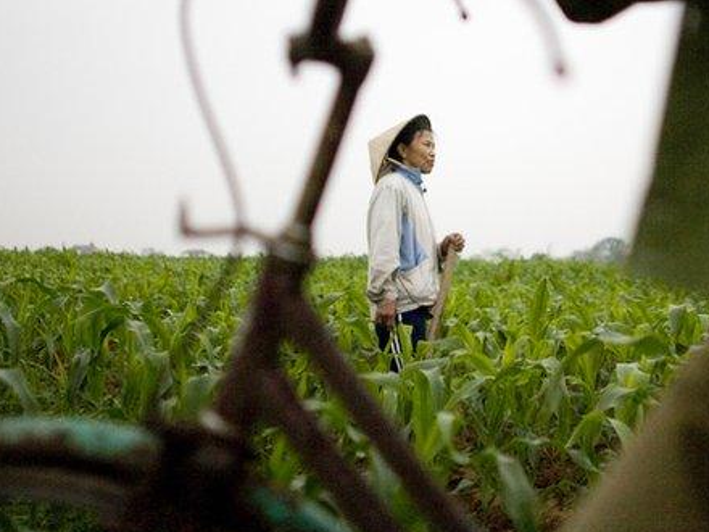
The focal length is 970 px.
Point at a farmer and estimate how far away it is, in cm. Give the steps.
Position in the image: (403, 232)
Edge pixels: (397, 368), (406, 120)
Size in the image = sqrt((406 - 397)^2 + (368 - 120)^2) = 248 px
Physical size: about 108.3 cm
Depth = focal length * physical size / size in the image = 970 * 108.3 / 248 = 423.6 cm
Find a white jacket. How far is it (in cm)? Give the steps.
Position in the image: (389, 245)
Edge pixels: (393, 173), (406, 310)
Size in the image = sqrt((406 - 393)^2 + (310 - 173)^2) = 138 px
Physical size: about 58.6 cm
Depth = focal length * physical size / size in the image = 970 * 58.6 / 138 = 411.9 cm
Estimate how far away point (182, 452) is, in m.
1.100
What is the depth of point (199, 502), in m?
1.113
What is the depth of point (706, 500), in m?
1.014
